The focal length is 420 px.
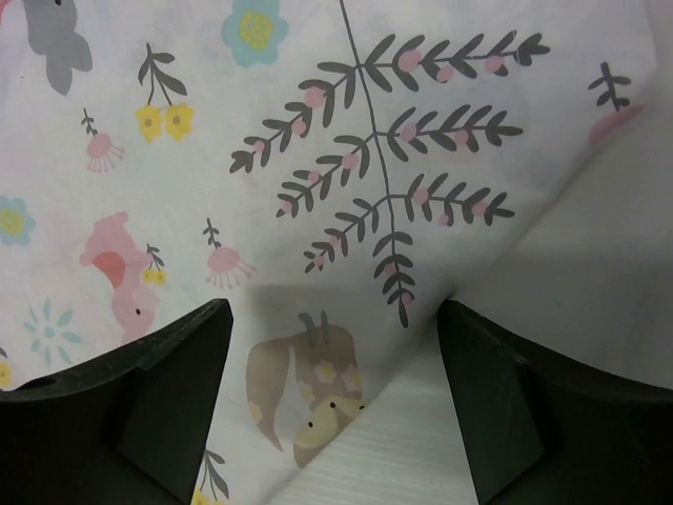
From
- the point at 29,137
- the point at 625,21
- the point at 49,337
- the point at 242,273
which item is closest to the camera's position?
the point at 625,21

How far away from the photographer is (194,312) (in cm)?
12.8

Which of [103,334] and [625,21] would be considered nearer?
[625,21]

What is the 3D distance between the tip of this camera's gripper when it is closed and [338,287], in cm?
1.4

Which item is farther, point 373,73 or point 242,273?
point 242,273

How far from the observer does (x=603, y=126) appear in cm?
12.4

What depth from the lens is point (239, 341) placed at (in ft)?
0.59

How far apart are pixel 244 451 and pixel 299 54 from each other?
0.17 m

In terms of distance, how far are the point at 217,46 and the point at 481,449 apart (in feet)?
0.54

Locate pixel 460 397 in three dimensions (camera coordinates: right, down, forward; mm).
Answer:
(38, 43, 122)

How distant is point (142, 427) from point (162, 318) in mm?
117

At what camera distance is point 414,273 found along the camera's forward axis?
15.1cm

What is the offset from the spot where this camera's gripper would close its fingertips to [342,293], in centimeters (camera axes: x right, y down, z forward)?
(0.4, -0.4, 1.2)

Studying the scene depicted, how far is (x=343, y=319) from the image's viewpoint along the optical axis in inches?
6.42

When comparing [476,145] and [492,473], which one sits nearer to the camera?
[492,473]

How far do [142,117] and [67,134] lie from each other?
44 millimetres

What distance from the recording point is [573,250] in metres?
0.13

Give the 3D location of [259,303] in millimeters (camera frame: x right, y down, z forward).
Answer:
(-31, 22, 174)

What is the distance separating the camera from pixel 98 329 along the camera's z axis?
207 millimetres

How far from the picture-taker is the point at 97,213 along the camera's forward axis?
193 millimetres

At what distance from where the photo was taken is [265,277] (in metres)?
0.17

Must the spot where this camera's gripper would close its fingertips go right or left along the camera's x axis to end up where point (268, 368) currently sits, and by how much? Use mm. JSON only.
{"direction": "left", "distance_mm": 28}

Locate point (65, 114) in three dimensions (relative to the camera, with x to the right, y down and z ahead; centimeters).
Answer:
(-12.3, -6.3, 18.8)

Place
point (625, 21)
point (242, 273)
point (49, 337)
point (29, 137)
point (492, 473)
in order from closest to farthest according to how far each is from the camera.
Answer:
point (492, 473) → point (625, 21) → point (242, 273) → point (29, 137) → point (49, 337)

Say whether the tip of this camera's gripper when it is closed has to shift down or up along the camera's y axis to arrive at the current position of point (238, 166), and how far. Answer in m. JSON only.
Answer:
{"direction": "up", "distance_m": 0.054}

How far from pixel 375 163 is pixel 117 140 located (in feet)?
0.39

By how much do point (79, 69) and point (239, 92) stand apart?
0.08 meters
